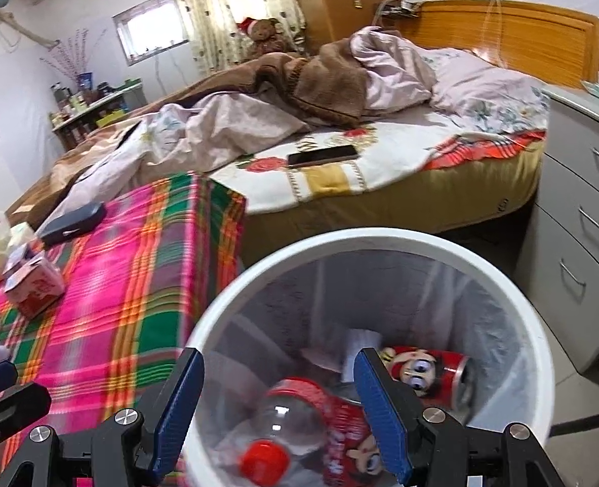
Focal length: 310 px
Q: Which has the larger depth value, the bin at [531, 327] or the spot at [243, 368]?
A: the spot at [243, 368]
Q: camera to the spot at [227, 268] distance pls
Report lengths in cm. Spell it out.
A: thirty-nine centimetres
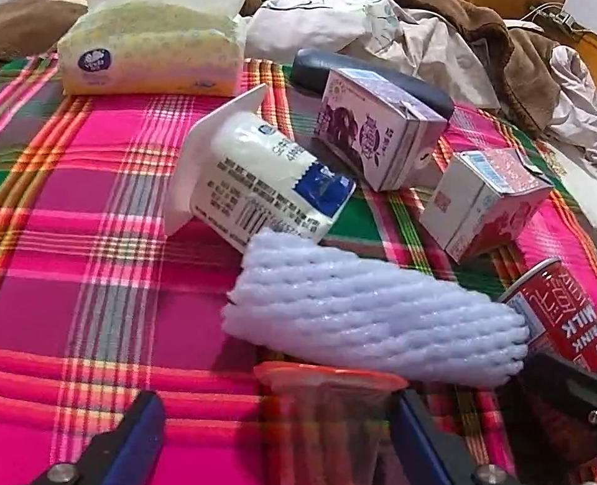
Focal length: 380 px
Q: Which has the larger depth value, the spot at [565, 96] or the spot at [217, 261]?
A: the spot at [565, 96]
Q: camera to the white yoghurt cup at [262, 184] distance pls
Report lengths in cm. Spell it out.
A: fourteen centimetres
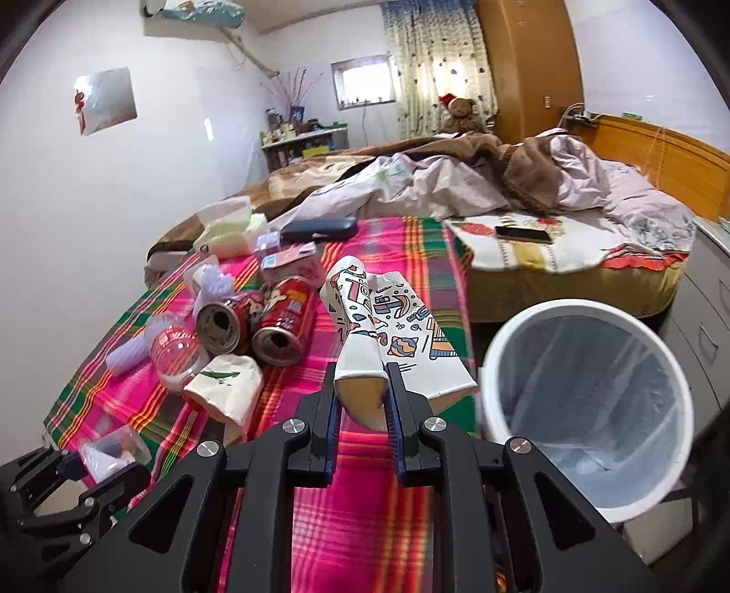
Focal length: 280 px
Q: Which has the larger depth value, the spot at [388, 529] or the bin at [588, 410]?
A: the bin at [588, 410]
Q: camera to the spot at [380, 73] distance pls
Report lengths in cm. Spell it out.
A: one hundred ninety-seven centimetres
